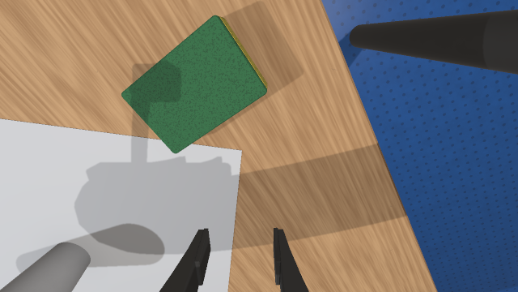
**how far ahead along the gripper direction is the sponge at pixel x=197, y=85
I need it in inches. Digits only.**
4.5

**Does the cup at pixel x=53, y=271 appear on the right-hand side relative to the gripper? (Y/N)**
N.

**How much should the hand move in the plane normal to the approach direction to point right at the sponge at pixel x=197, y=85 in inches? Digits only. Count right and up as positive.**
-1.7, 2.2

**How far away along the pointing direction is the cup at pixel x=53, y=271 from the gripper fingertips in inches? Digits only.**
4.5

